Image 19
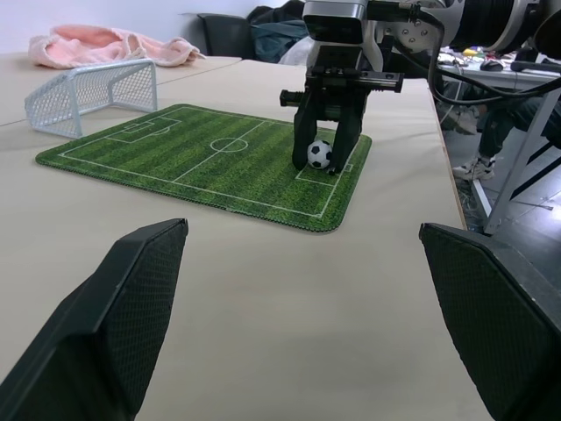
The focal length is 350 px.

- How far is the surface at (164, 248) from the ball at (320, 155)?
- 19.6 centimeters
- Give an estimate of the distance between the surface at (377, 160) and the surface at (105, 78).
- 25.9 centimeters
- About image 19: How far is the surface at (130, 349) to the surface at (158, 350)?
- 1.5 centimeters
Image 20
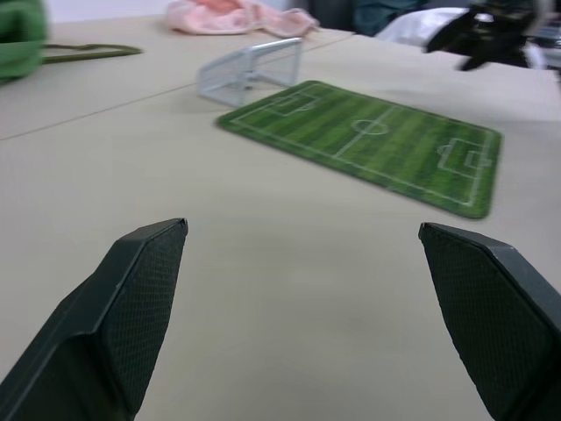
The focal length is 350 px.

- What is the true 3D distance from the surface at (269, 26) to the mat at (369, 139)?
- 48.3 centimeters
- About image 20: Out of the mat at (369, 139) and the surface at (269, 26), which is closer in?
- the mat at (369, 139)
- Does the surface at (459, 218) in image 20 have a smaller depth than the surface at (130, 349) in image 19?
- no
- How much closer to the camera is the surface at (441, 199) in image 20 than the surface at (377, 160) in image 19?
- 6.1 centimeters
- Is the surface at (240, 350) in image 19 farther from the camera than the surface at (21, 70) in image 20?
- no
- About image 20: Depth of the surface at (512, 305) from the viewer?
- 6.3 centimeters
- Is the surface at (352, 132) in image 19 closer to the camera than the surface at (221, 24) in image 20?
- yes
